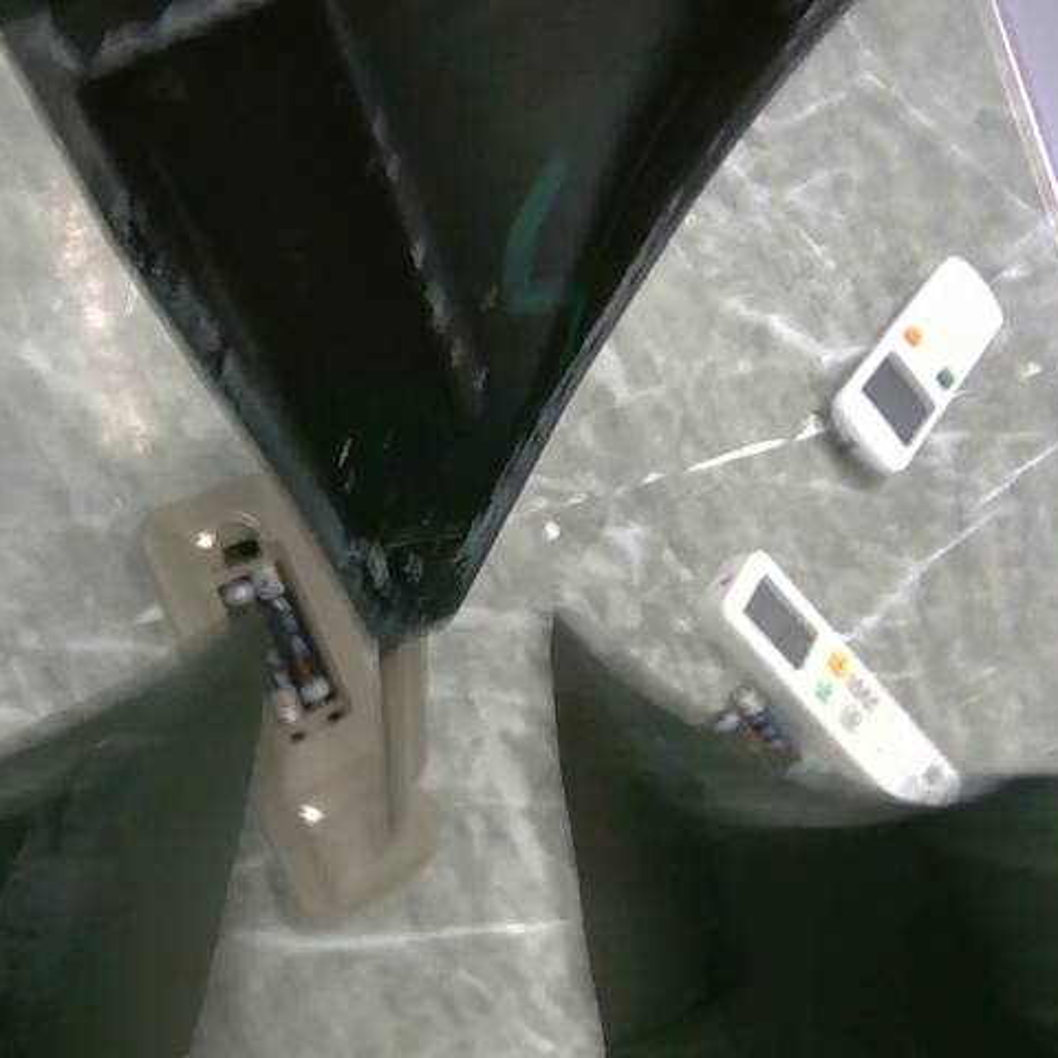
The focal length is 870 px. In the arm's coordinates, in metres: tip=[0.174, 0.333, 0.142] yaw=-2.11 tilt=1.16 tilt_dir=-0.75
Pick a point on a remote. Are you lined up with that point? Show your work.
Remote: pixel (907, 384)
Going straight down, the gripper lands at: (236, 675)
Gap right in the image ≈ 0.305 m
Gap up in the image ≈ 0.141 m
Image right, in the arm's axes = (cos(yaw), sin(yaw)) = (cos(-2.11), sin(-2.11)) = (-0.513, -0.858)
Image up, in the arm's axes = (-sin(yaw), cos(yaw)) = (0.858, -0.513)
Move = gap right × image right + gap up × image up = 0.305 × (-0.513, -0.858) + 0.141 × (0.858, -0.513) = (-0.035, -0.334) m
Target = tip + move = (0.174, 0.333) + (-0.035, -0.334) = (0.139, -0.001) m
Distance to move = √((-0.035)² + (-0.334)²) = 0.336 m
Lined up (within 0.02 m)? 0.336 ≥ 0.02, so no
